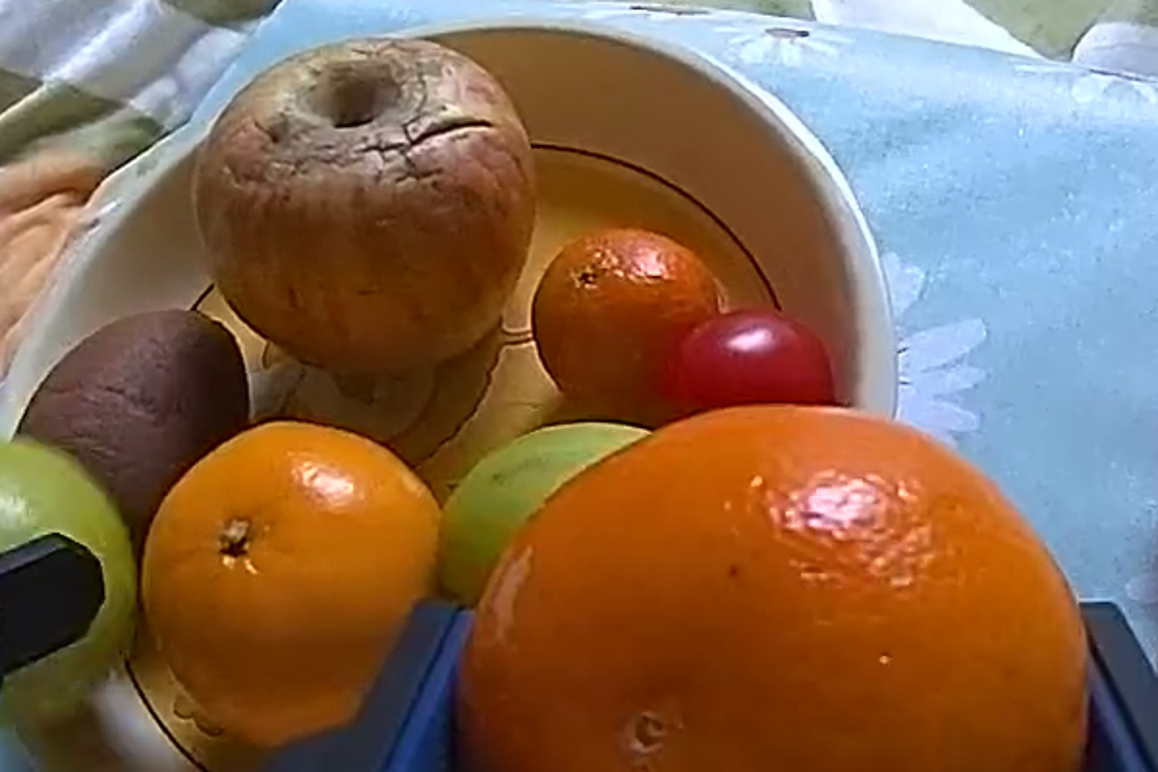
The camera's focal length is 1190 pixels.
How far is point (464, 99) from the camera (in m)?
0.22
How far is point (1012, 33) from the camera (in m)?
0.52
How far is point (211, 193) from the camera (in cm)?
21.2
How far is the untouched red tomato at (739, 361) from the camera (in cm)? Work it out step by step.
Actual span ≈ 2.9 cm
Endpoints: (665, 366), (829, 355)
Span in pixels = sqrt((829 - 665)^2 + (366 - 355)^2) = 164 px
Distance = focal length * actual span / span in pixels = 1190 * 2.9 / 164 = 21.0 cm
